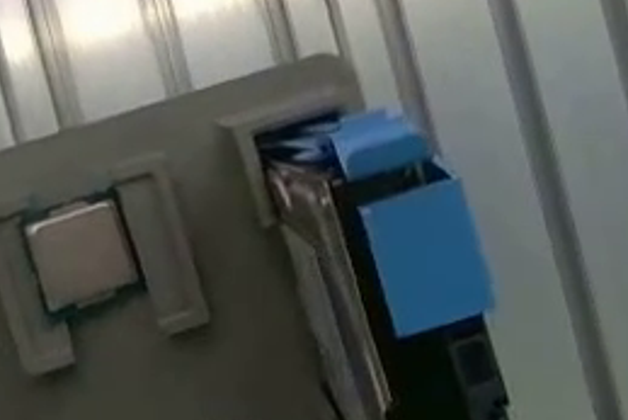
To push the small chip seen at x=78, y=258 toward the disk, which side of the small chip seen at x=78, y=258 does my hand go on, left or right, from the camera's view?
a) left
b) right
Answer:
a
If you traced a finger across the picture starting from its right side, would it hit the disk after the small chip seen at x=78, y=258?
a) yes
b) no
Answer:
b
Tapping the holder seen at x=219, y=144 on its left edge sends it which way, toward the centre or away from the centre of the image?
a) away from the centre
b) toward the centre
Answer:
b
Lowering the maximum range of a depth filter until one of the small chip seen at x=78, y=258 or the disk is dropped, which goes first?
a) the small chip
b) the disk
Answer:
a
